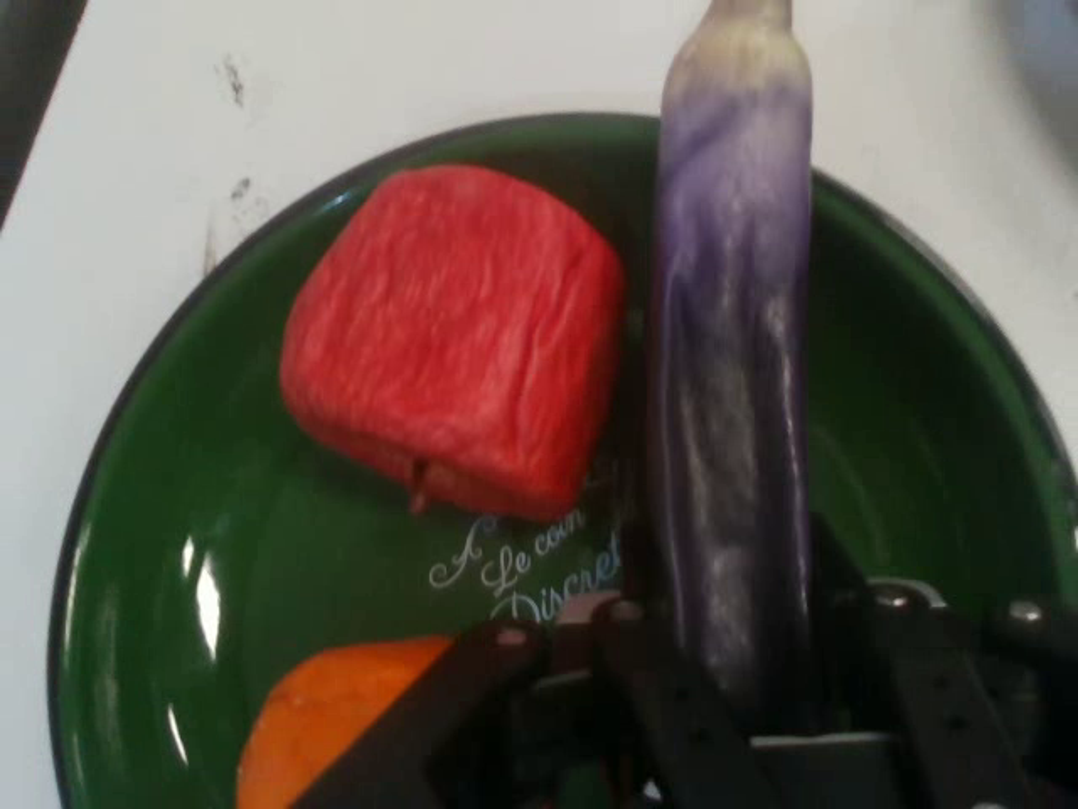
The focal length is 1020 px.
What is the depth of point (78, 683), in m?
0.240
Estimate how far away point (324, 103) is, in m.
0.292
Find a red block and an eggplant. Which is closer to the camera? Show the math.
Red block: at (452, 337), depth ≈ 19.7 cm
Eggplant: at (730, 420), depth ≈ 16.0 cm
Compare the depths: 16.0 < 19.7
Closer to the camera: eggplant
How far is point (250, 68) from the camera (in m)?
0.301
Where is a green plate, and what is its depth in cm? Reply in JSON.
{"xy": [152, 558], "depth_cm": 25.5}
